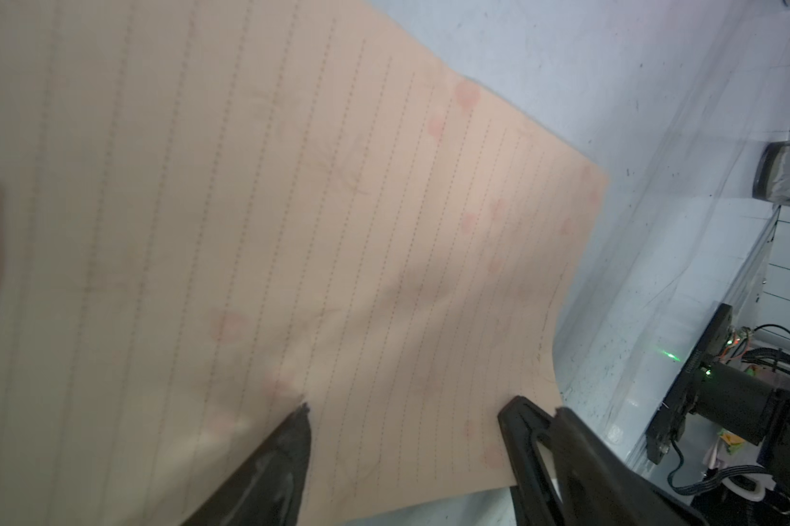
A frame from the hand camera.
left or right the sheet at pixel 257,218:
Left
